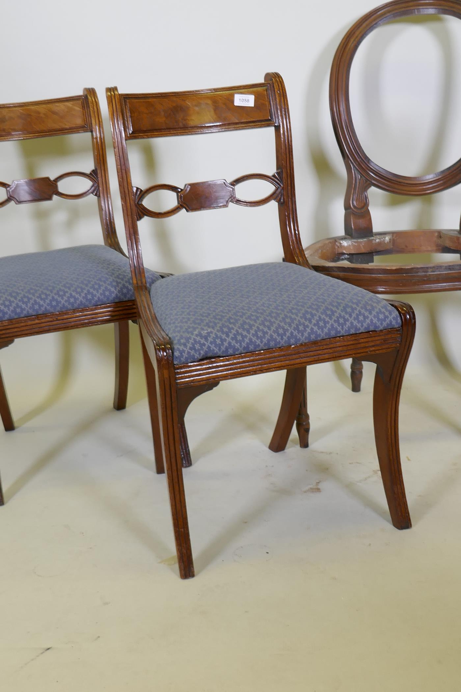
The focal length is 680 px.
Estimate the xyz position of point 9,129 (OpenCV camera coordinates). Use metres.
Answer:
(-0.60, -0.59, 1.86)

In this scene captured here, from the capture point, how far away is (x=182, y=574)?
1343 millimetres

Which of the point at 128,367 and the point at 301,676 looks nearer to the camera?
the point at 301,676

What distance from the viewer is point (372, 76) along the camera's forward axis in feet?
7.33

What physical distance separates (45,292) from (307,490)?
0.78 metres

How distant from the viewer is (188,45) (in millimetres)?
2184

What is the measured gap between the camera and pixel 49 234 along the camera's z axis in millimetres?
2354

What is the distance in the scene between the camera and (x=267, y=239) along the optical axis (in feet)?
7.88

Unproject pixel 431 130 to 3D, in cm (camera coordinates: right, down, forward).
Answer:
(68, -73, 230)

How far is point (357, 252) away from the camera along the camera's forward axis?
2.02 m

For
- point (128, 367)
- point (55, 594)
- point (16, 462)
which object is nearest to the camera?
point (55, 594)

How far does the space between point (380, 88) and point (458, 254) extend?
25.4 inches

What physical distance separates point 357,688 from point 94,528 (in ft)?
2.37

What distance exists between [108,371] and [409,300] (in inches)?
43.8

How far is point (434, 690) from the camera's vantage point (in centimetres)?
104

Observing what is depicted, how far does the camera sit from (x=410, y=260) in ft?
7.69

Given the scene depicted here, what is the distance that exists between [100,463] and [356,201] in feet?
3.51

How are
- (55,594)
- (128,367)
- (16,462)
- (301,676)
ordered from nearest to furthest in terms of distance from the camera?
1. (301,676)
2. (55,594)
3. (16,462)
4. (128,367)

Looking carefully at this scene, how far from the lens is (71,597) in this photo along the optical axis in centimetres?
131

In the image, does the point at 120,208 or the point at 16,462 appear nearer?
the point at 16,462

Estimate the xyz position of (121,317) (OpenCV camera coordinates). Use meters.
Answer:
(-0.26, -0.07, 1.63)

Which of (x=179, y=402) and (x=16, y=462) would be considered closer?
(x=179, y=402)

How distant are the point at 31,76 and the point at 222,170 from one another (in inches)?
26.6
